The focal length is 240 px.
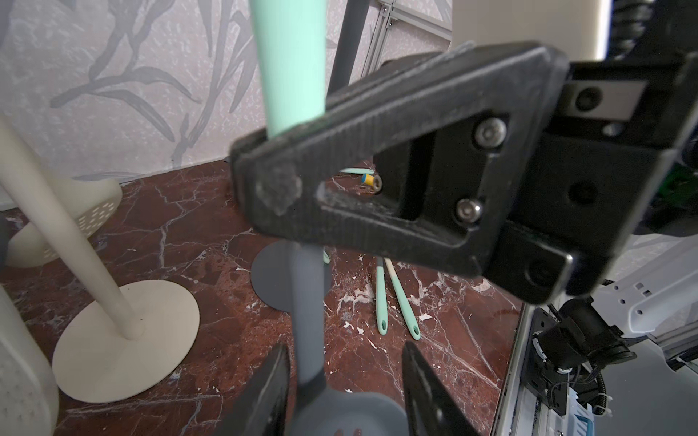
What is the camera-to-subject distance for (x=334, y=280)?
17.73 inches

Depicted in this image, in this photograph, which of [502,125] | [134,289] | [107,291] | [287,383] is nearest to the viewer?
[502,125]

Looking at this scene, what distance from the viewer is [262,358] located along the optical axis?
0.332 metres

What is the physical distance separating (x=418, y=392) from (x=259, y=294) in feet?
1.179

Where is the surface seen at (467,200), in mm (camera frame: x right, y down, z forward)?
(36, -5, 73)

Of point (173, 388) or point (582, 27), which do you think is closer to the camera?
point (582, 27)

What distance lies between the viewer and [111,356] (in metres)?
0.284

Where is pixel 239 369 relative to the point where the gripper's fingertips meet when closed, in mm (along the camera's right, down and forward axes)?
(-140, 135, 221)

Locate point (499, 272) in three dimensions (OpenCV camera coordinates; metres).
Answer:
(0.052, 0.018, 0.084)

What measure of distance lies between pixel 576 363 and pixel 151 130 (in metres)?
0.875

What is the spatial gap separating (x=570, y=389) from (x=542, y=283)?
0.557m

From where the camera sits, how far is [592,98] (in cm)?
6.8

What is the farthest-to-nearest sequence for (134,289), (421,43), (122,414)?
(421,43)
(134,289)
(122,414)

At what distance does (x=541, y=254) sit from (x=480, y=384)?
43.2 cm

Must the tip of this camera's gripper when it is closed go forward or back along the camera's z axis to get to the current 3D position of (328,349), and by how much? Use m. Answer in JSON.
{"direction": "forward", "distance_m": 0.270}

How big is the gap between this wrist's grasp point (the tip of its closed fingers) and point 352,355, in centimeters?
31.0

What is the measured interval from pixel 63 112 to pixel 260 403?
562mm

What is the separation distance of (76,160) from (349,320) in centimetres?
53.7

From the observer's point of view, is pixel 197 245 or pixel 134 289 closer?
pixel 134 289

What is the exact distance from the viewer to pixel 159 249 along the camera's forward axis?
0.394m

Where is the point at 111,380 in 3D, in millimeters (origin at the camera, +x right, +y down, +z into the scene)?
(-262, 170, 271)

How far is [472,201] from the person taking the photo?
0.073 m

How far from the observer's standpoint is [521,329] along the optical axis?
498 millimetres

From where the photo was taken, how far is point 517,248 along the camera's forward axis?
7.8 centimetres

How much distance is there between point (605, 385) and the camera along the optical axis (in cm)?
44.8

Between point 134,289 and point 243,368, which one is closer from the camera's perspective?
point 243,368

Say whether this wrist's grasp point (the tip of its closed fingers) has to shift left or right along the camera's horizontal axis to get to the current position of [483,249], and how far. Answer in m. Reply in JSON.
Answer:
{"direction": "right", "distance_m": 0.044}
